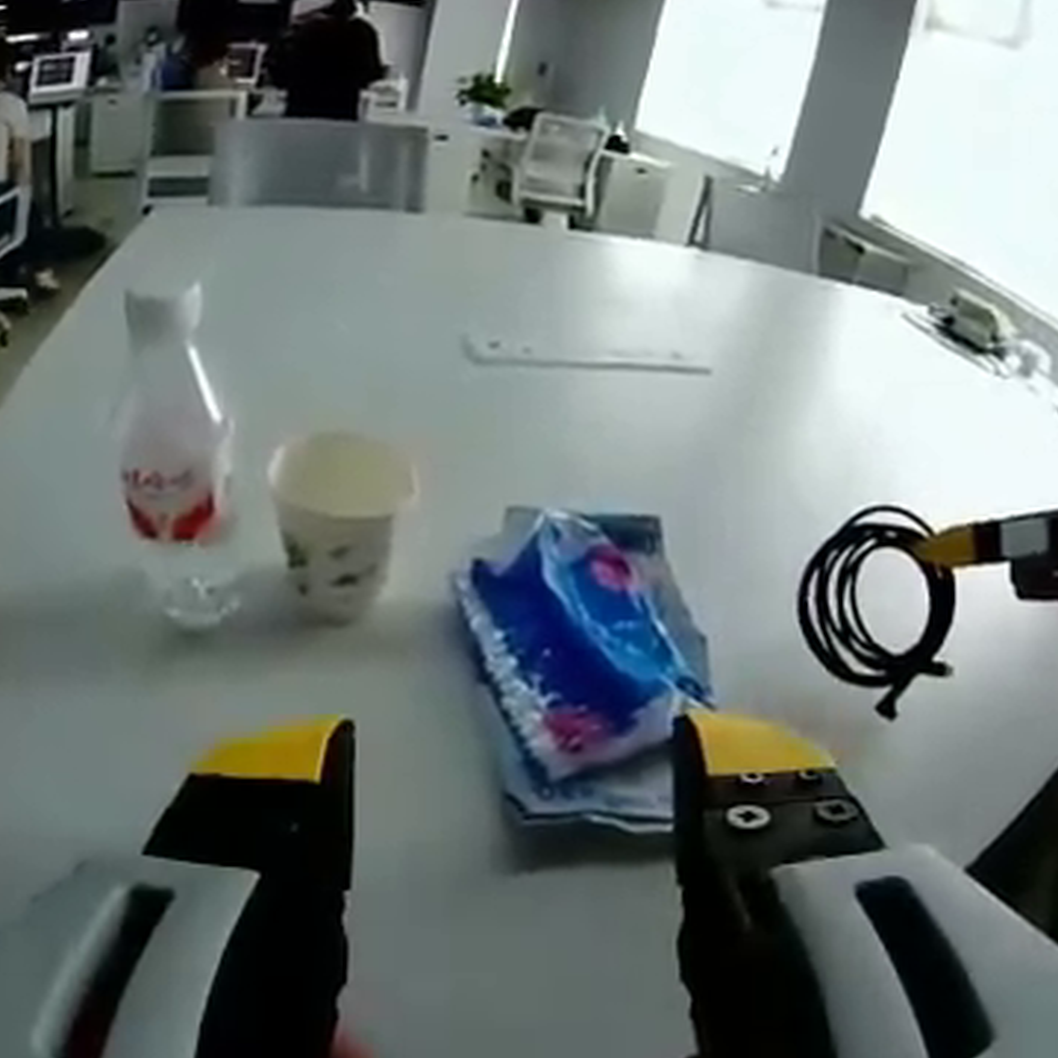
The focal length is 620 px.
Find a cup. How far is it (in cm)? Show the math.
Location: (342, 486)
Edges: (333, 432), (368, 605)
Size in pixels = √((368 - 333)² + (605 - 432)²) = 177 px
Physical size ≈ 9.1 cm
Depth = focal length · physical size / size in pixels = 620 · 9.1 / 177 = 31.9 cm
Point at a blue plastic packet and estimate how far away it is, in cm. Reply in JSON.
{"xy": [592, 677], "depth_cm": 27.4}
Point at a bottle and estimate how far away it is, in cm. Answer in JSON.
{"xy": [174, 427], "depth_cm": 22.5}
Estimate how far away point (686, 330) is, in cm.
81.0
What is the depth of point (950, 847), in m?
0.23
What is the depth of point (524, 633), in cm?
29.9
